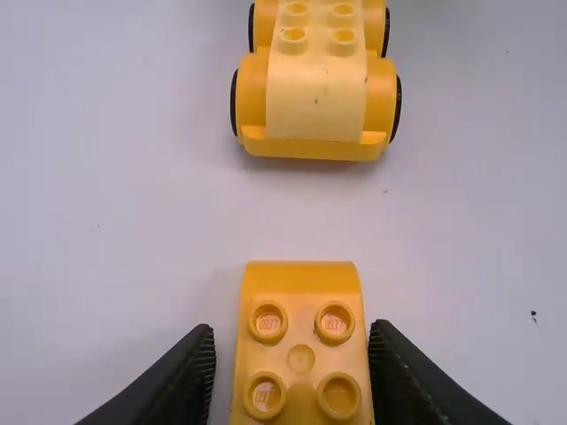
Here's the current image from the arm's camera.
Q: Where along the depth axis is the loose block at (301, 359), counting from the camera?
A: The distance between the lens and the loose block at (301, 359) is 8.0 cm.
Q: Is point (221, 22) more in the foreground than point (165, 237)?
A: No.
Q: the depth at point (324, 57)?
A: The camera sees point (324, 57) at a depth of 11.2 cm.
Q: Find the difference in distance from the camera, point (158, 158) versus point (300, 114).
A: Compared with point (300, 114), point (158, 158) is farther from the lens by 2.7 cm.
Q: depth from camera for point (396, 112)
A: The distance between the lens and point (396, 112) is 12.2 cm.
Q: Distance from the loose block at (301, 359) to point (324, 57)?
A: The distance separating point (324, 57) and the loose block at (301, 359) is roughly 9.1 cm.
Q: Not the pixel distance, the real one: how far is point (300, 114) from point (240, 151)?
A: The Euclidean distance from point (300, 114) to point (240, 151) measures 3.8 cm.
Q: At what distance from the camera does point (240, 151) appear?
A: The z-distance from the camera to point (240, 151) is 14.2 cm.
